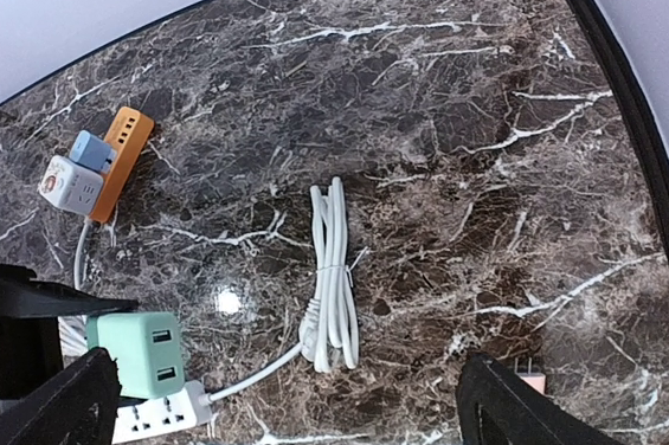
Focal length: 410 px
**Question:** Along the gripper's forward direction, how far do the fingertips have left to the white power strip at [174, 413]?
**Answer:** The forward offset of the white power strip at [174, 413] from the gripper's fingertips along the gripper's pointing direction is 6.1 inches.

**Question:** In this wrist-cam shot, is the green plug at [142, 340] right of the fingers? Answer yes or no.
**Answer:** No.

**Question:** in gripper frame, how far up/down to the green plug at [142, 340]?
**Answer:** The gripper's vertical error to the green plug at [142, 340], expressed in its own frame, is 1.9 inches down.

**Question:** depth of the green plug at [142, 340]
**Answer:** The green plug at [142, 340] is at a depth of 6.3 inches.

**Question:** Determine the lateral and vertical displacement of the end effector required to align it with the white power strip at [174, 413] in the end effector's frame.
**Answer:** The in-plane displacement between the gripper axis and the white power strip at [174, 413] amounts to 4.7 inches left and 11.6 inches down.

